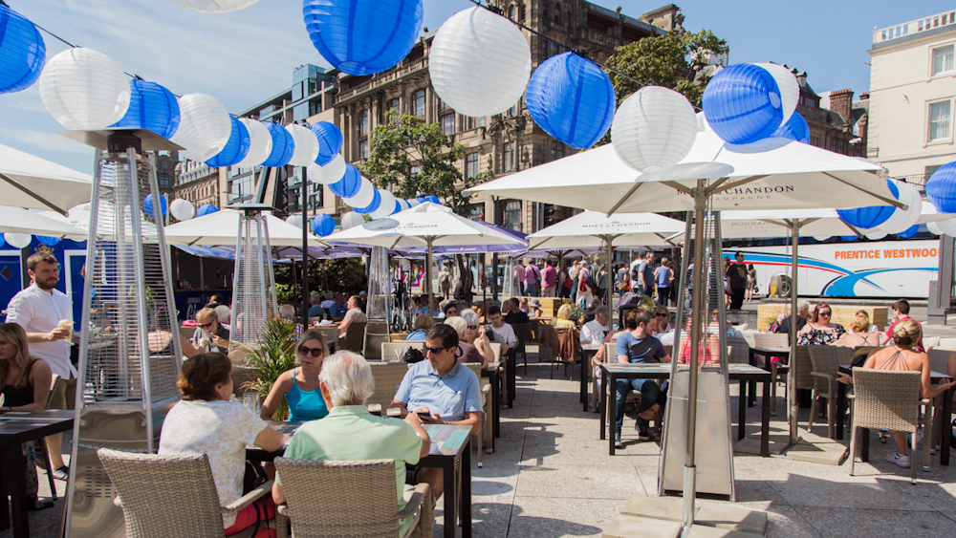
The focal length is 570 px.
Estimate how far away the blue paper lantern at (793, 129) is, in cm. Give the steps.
Endpoints: (773, 133), (809, 142)
True span ≈ 30.0 cm
Span in the image = sqrt((809 - 773)^2 + (142 - 133)^2) = 37 px
Distance = focal length * true span / span in the image = 570 * 30.0 / 37 = 462.2 cm
